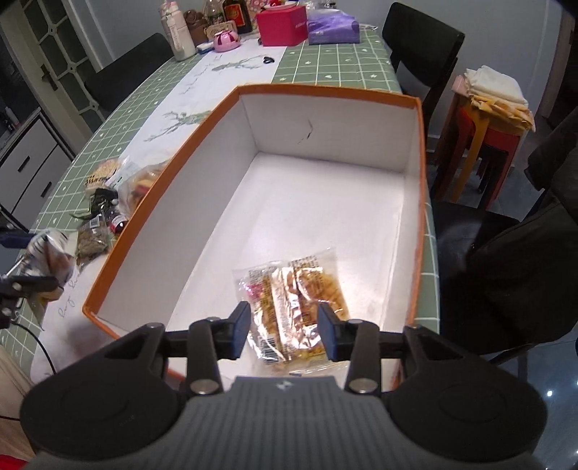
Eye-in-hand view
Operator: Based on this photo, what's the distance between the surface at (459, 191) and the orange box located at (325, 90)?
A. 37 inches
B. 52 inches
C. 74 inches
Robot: A
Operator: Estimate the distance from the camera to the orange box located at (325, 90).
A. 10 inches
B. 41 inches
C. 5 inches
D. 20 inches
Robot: A
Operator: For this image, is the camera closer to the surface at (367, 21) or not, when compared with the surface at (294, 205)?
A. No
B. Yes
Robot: A
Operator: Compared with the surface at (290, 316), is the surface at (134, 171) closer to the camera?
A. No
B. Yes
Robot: A
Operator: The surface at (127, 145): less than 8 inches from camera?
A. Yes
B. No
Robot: B
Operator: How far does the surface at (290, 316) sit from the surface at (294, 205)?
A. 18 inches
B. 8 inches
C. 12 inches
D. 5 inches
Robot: D
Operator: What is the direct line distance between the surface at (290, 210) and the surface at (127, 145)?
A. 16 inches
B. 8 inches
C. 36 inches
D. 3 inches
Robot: A
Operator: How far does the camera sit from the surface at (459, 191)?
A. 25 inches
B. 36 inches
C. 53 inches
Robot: B
